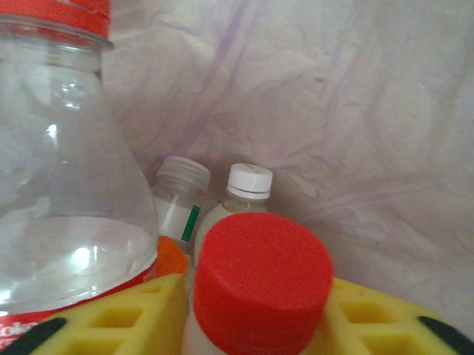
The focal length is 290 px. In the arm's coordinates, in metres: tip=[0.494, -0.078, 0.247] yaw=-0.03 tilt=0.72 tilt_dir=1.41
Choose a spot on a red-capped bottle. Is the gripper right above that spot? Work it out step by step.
Red-capped bottle: pixel (260, 265)
Going straight down, the gripper lands at: (241, 287)
Error right in the picture ≈ 0.002 m
Error up in the picture ≈ 0.007 m
Picture right, in the arm's axes = (cos(yaw), sin(yaw)) = (cos(-0.03), sin(-0.03)) = (1.000, -0.030)
Picture up, in the arm's axes = (-sin(yaw), cos(yaw)) = (0.030, 1.000)
Move = error right * picture right + error up * picture up = 0.002 * (1.000, -0.030) + 0.007 * (0.030, 1.000) = (0.002, 0.007) m
Target = tip + move = (0.494, -0.078) + (0.002, 0.007) = (0.496, -0.071) m
Distance to move = sqrt(0.002^2 + 0.007^2) = 0.007 m
Lined up (within 0.02 m)? 0.007 < 0.02, so yes
